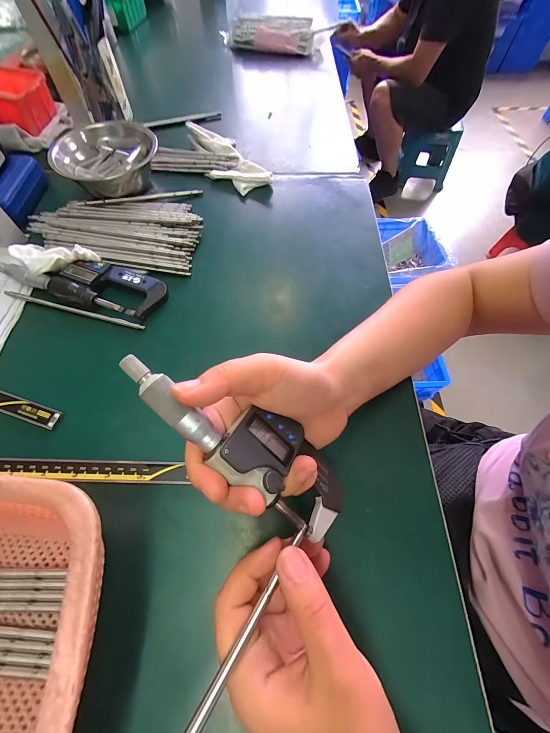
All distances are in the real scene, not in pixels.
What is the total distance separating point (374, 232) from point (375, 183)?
4.591 feet

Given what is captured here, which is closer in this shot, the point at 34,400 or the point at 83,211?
the point at 34,400

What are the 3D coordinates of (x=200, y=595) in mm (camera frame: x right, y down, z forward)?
(-53, 161, 204)

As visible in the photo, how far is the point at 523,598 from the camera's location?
0.759 feet

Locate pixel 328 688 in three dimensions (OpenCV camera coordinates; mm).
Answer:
(23, 137, 123)

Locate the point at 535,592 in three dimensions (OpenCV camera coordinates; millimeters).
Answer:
(209, 182, 232)

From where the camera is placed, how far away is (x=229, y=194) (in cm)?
38.7

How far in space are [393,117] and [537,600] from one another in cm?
161.3

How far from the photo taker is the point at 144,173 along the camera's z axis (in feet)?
1.237

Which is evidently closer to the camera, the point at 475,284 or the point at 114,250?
the point at 475,284

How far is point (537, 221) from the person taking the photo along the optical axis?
1068 millimetres

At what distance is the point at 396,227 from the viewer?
1.031 meters

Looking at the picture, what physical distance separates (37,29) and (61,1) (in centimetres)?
5.2

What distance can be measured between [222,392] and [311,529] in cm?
10.0

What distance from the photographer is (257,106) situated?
2.327ft

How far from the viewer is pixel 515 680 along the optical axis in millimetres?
251

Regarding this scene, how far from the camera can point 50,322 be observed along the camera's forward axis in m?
0.300

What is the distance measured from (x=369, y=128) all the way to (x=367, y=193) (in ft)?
4.584

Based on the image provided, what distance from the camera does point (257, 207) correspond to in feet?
1.251

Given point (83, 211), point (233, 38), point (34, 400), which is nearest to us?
point (34, 400)

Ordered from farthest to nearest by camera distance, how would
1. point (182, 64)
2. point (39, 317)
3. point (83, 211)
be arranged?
1. point (182, 64)
2. point (83, 211)
3. point (39, 317)

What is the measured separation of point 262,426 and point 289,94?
0.824m

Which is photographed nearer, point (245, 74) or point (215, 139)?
point (215, 139)
